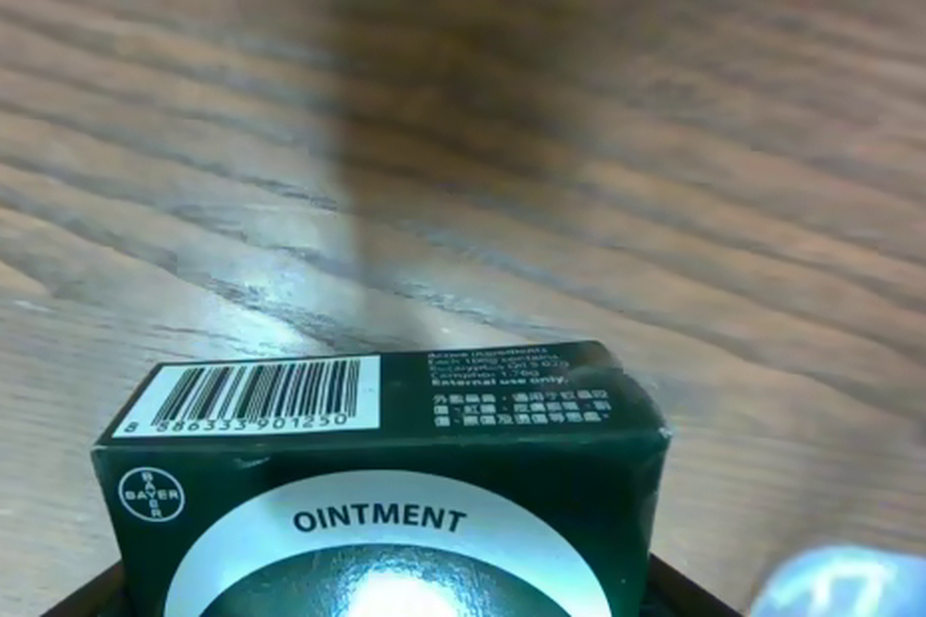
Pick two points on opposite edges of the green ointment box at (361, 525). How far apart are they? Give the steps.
True size ≈ 5.9 cm
Endpoints: (114, 525), (650, 525)
Apparent size = 650 - 114 = 536 px
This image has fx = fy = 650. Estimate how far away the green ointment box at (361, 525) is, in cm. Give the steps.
Distance from the camera = focal length × true size / apparent size = 650 × 5.9 / 536 = 7.2 cm
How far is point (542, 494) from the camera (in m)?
0.07
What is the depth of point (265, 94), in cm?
15.1
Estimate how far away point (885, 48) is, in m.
0.14
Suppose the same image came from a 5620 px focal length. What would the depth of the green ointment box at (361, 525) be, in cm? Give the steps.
Distance from the camera = focal length × true size / apparent size = 5620 × 5.9 / 536 = 61.9 cm
